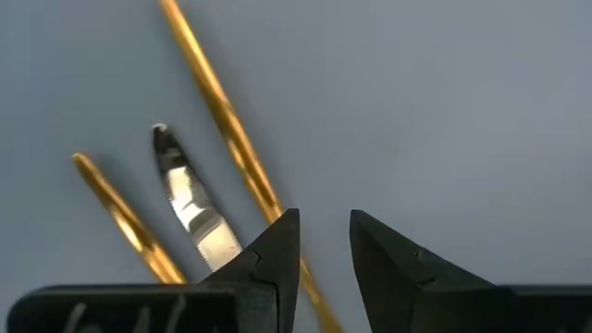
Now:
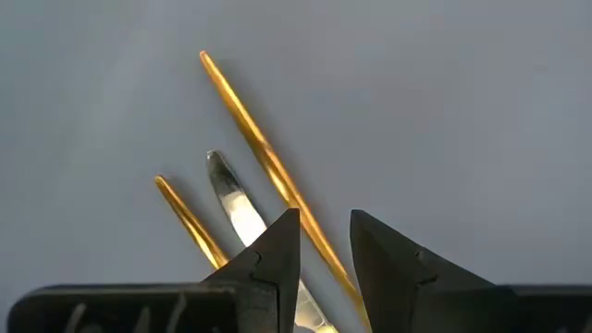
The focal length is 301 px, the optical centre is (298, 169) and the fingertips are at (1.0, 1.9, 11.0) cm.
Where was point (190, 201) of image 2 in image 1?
[119, 183]
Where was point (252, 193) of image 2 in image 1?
[203, 172]
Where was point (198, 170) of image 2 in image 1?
[137, 145]
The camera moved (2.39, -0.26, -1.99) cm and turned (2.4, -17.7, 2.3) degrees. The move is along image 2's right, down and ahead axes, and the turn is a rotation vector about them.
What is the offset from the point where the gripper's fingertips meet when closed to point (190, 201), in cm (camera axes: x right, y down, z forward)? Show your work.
Match in image 1: (119, 183)
Lens distortion: small
Without the rotation = (119, 183) rotated by (-2.4, 17.7, -2.3) degrees = (229, 198)
Shift in x = 229 - 190 = 39 px
Pixels from centre = 229 - 298 = -69 px
Depth = (focal length * move right - pixels from centre * move ahead) / shift = (301 * 2.39 - (-69) * (-1.99)) / 39 = (719.39 - 137.31) / 39 = 582.08 / 39 = 14.9 cm
Right of the camera = (x - centre x) * depth / focal length = (190 - 298) * 14.9 / 301 = -5.3 cm
Down from the camera = (y - centre y) * depth / focal length = (201 - 169) * 14.9 / 301 = 1.6 cm
From the fingertips = (right, down, depth) - fingertips = (-5.3, 1.6, 14.9) - (1.0, 1.9, 11.0) = (-6.3, -0.3, 3.9) cm
Between the fingers? no
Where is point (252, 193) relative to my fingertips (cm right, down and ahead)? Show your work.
Match in image 1: (203, 172)
Lens distortion: small
Without the rotation = (203, 172) rotated by (-2.4, 17.7, -2.3) degrees = (299, 186)
Shift in x = 299 - 252 = 47 px
Pixels from centre = 299 - 298 = 1 px
Depth = (focal length * move right - pixels from centre * move ahead) / shift = (301 * 2.39 - 1 * (-1.99)) / 47 = (719.39 - (-1.99)) / 47 = 721.38 / 47 = 15.3 cm
Right of the camera = (x - centre x) * depth / focal length = (252 - 298) * 15.3 / 301 = -2.3 cm
Down from the camera = (y - centre y) * depth / focal length = (193 - 169) * 15.3 / 301 = 1.2 cm
From the fingertips = (right, down, depth) - fingertips = (-2.3, 1.2, 15.3) - (1.0, 1.9, 11.0) = (-3.3, -0.7, 4.3) cm
Between the fingers? no
